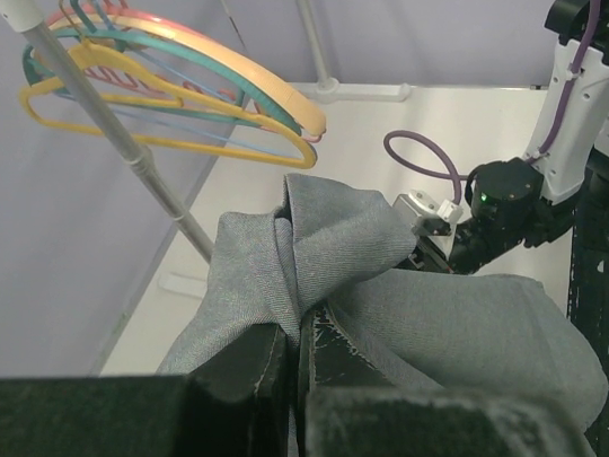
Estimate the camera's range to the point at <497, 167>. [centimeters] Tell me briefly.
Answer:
The point at <497, 167> is at a depth of 45.2 cm.
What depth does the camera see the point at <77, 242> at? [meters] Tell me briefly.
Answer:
The depth of the point at <77, 242> is 0.749 m.
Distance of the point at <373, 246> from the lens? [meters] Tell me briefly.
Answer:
Measured from the camera, the point at <373, 246> is 0.121 m away.
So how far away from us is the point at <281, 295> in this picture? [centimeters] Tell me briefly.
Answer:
The estimated depth of the point at <281, 295> from the camera is 10.5 cm.
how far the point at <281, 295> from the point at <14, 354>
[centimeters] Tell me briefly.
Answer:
distance from the point at <281, 295> to the point at <14, 354> is roughly 74.1 cm
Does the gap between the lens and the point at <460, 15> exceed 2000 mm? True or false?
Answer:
False.
